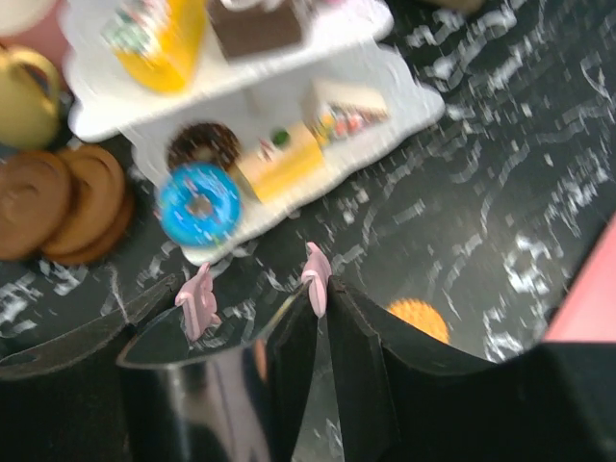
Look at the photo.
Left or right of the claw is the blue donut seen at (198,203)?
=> left
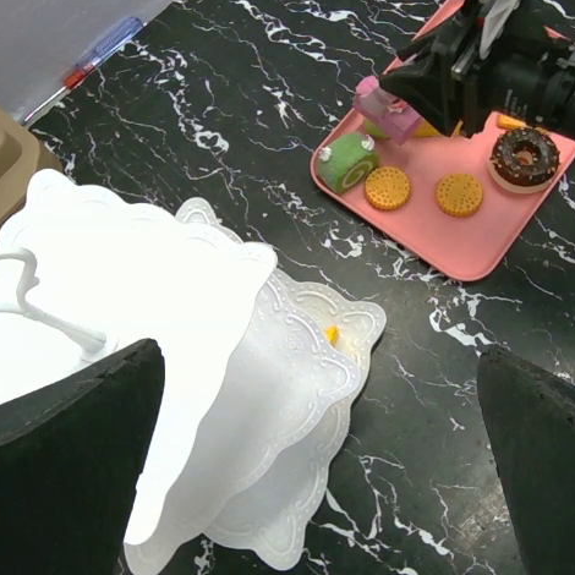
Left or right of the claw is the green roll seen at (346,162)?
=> right
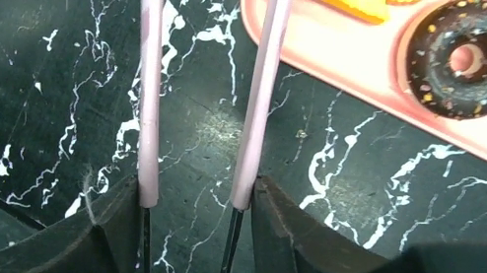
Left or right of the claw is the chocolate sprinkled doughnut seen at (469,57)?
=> right
